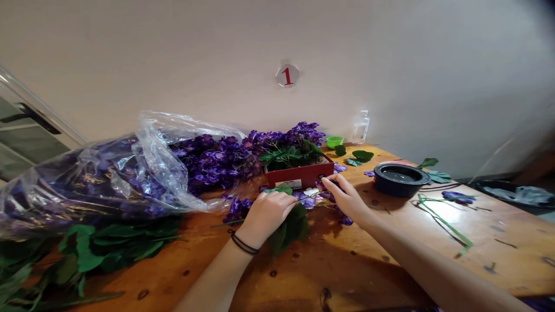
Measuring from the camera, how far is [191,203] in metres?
0.35

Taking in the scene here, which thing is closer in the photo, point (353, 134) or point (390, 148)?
point (353, 134)

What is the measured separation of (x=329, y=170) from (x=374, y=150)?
41.9cm

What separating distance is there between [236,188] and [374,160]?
575 mm

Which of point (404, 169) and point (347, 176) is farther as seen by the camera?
point (347, 176)

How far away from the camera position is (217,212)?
39.4 cm

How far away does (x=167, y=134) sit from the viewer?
0.49 meters

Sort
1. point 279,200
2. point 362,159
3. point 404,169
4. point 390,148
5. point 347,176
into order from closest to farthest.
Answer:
point 279,200, point 404,169, point 347,176, point 362,159, point 390,148

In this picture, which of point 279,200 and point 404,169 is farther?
point 404,169

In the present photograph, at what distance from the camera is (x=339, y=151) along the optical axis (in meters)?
0.65

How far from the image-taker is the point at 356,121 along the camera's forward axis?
69.6cm

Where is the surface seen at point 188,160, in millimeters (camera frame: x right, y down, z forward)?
(-360, 21, 554)

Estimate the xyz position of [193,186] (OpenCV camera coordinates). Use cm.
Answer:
(-25.9, 12.6, 42.4)

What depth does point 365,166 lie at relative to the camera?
53.1 cm

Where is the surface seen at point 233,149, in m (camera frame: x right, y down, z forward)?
(-0.203, -0.043, 0.634)

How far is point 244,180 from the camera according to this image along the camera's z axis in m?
0.51

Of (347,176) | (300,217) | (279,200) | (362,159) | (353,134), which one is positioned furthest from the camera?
(353,134)

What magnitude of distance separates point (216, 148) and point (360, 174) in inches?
23.51

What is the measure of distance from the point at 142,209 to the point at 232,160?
1.113ft

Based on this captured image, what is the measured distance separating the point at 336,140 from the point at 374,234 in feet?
1.86

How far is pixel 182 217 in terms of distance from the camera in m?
0.38

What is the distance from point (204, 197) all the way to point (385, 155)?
0.77 meters

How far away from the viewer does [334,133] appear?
0.76 meters
